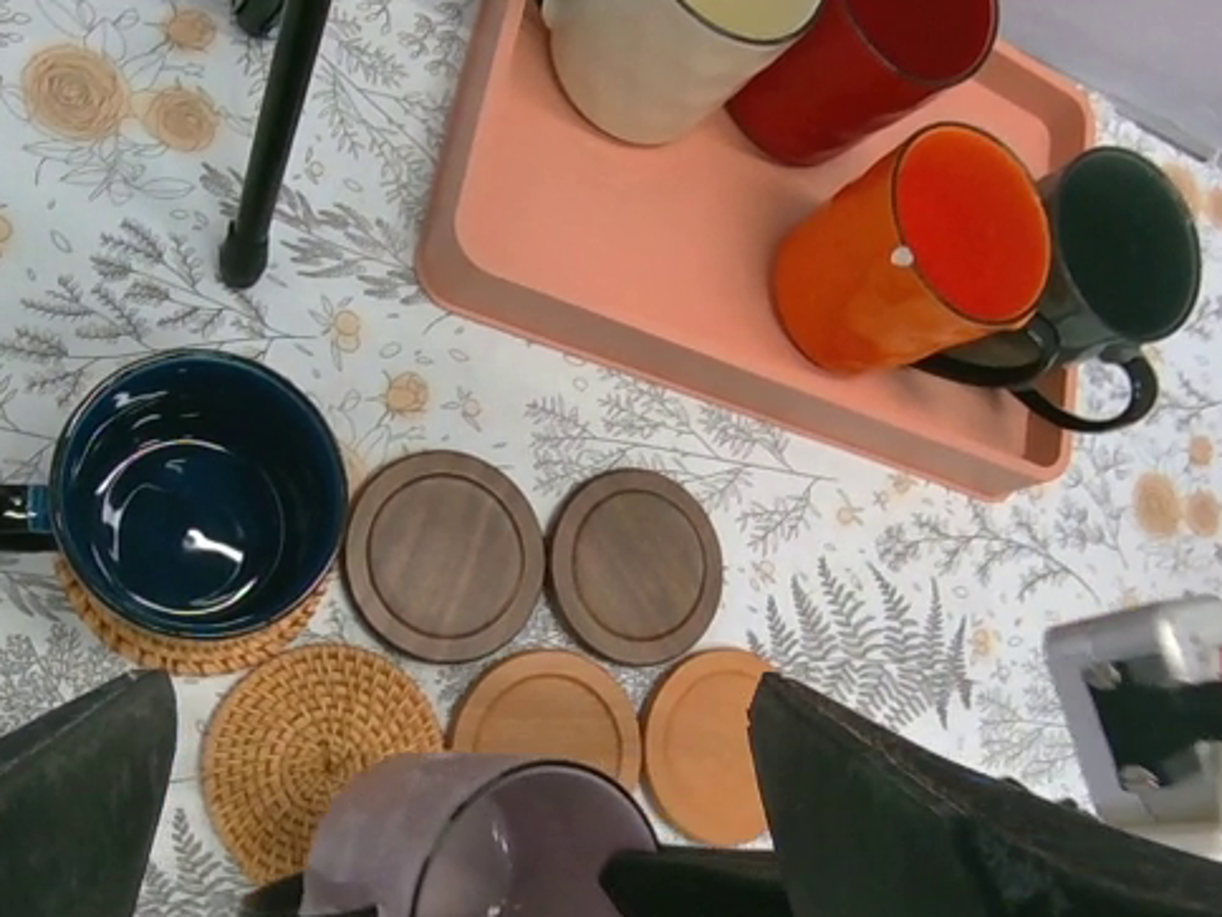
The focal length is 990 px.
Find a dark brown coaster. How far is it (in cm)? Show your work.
Location: (445, 534)
Opposite edges: (443, 453), (443, 660)
Size in the image = 660 - 453 = 207 px
Real size ≈ 8.7 cm
Distance = focal length * real size / size in the image = 990 * 8.7 / 207 = 41.6 cm
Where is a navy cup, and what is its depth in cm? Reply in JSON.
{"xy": [193, 506], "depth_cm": 37.4}
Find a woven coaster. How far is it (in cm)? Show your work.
Location: (326, 708)
Opposite edges: (212, 825), (396, 668)
Size in the image = sqrt((396 - 212)^2 + (825 - 668)^2) = 242 px
Real size ≈ 9.4 cm
Distance = focal length * real size / size in the image = 990 * 9.4 / 242 = 38.5 cm
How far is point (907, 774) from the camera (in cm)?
10.2
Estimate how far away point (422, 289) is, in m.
0.43
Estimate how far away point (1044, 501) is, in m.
0.55
